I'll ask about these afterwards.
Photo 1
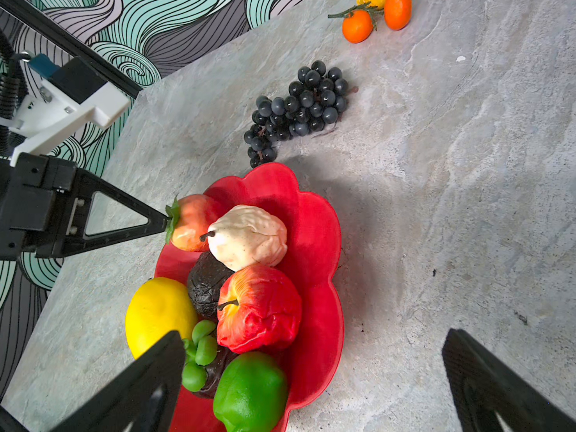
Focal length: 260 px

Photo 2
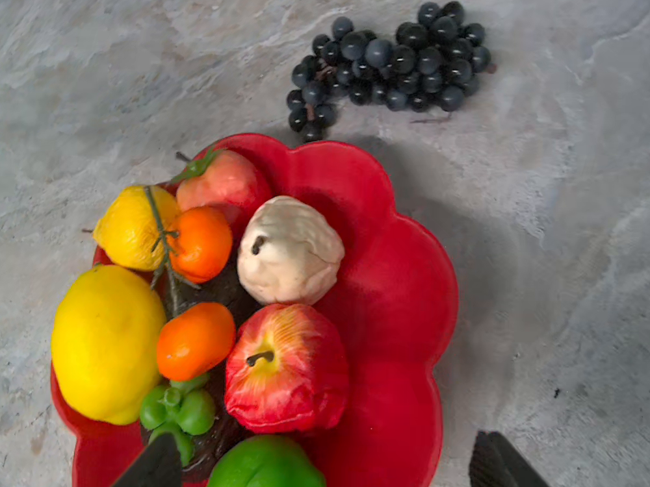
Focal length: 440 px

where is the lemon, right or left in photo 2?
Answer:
left
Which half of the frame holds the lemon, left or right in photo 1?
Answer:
left
